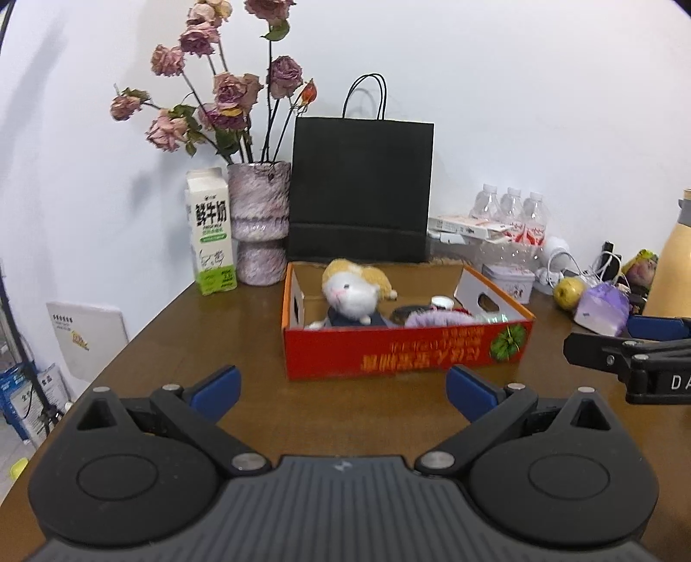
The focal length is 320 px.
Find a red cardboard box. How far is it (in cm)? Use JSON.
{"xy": [329, 352], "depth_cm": 35.0}
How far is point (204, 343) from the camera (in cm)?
42.5
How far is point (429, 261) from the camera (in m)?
0.61
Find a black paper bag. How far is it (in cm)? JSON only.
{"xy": [361, 174], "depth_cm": 54.6}
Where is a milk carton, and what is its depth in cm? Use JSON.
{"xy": [207, 190], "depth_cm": 51.5}
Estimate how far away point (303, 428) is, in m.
0.30
